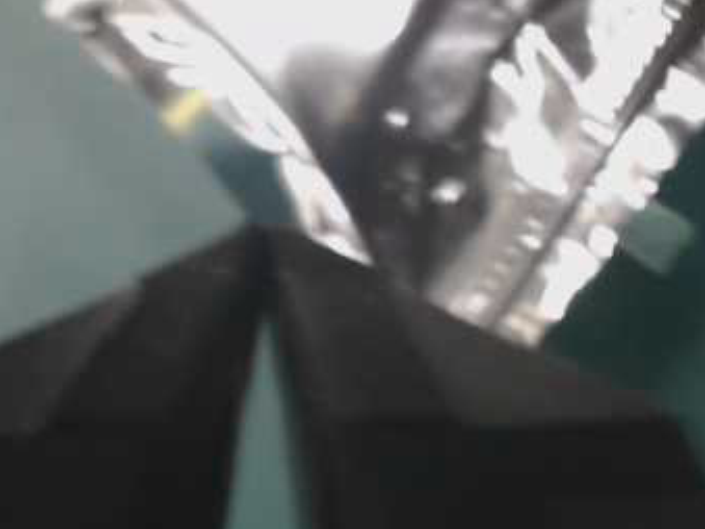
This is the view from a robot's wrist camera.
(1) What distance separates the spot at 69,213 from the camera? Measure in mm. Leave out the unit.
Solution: 365
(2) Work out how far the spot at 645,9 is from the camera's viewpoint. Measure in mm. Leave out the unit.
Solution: 249
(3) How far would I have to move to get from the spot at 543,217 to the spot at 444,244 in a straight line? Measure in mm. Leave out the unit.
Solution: 25
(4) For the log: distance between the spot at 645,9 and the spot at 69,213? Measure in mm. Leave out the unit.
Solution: 178
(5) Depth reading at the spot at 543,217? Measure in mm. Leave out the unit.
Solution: 264
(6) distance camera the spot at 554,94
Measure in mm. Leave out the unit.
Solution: 263
